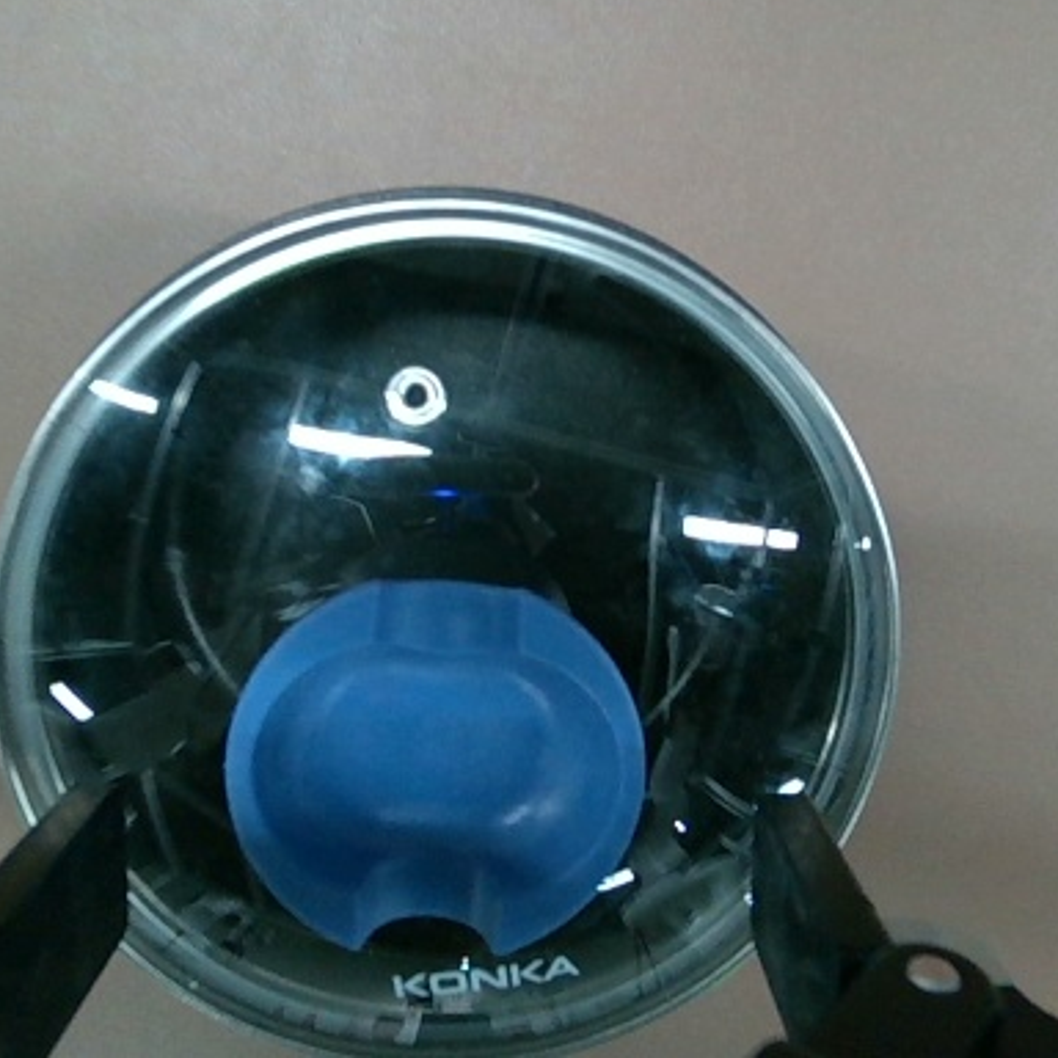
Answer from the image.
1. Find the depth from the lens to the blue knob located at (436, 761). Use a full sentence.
The z-distance from the camera to the blue knob located at (436, 761) is 148 millimetres.
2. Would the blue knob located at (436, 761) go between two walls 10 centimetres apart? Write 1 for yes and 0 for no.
1
